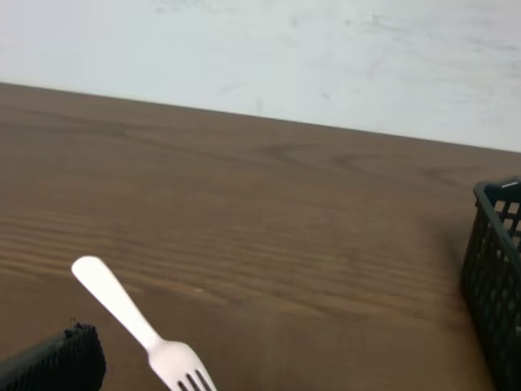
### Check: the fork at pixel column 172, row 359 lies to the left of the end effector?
yes

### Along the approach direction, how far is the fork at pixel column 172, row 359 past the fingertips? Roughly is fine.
approx. 5 inches

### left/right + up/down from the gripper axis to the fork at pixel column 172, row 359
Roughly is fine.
left 3 inches, then down 5 inches

